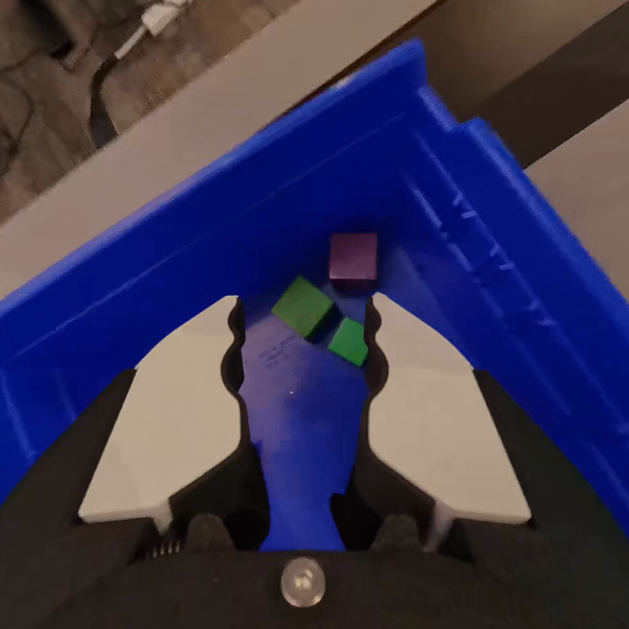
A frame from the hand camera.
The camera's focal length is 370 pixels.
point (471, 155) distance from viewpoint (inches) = 4.8
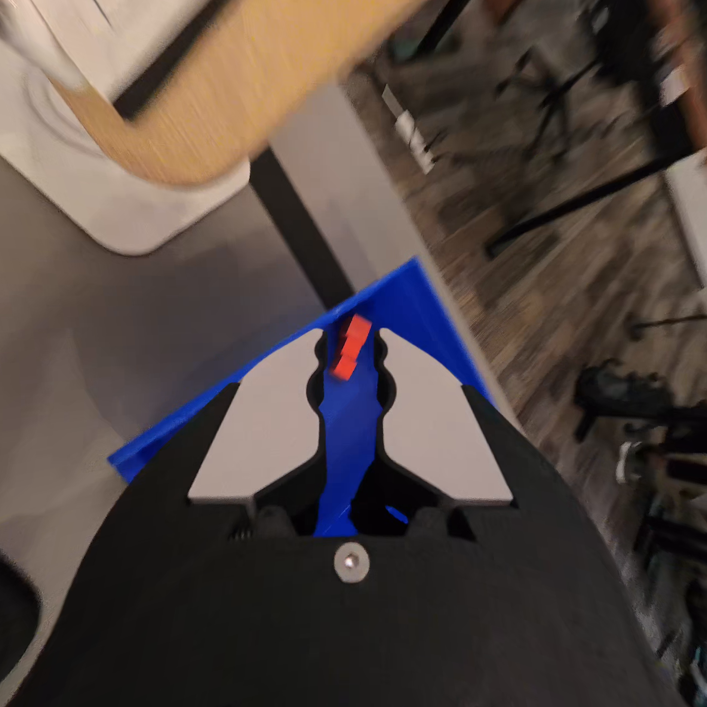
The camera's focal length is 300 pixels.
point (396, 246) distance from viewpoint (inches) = 16.3
